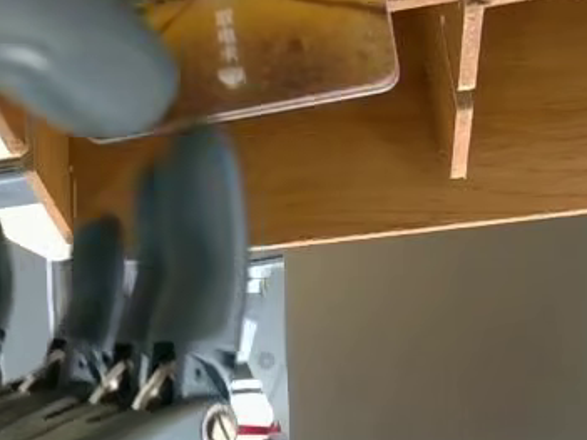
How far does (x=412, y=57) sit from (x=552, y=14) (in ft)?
0.122

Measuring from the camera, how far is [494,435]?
283 millimetres

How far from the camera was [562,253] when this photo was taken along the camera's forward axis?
0.320 m

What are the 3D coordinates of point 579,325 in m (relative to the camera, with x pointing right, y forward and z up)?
(0.109, 0.301, -0.042)

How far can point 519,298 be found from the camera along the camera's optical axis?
0.312 m

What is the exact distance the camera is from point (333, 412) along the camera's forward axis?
30.0cm

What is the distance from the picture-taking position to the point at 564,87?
19.9 centimetres

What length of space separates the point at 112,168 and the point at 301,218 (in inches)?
2.11

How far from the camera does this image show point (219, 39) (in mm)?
144

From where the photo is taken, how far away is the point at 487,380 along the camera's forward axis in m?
0.296

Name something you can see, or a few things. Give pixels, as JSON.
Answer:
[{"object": "room key", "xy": [243, 10]}]

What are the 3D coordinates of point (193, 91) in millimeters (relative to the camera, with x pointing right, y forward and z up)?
(-20, 144, 25)

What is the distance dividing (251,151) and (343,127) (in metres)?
0.025

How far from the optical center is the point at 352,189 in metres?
0.193
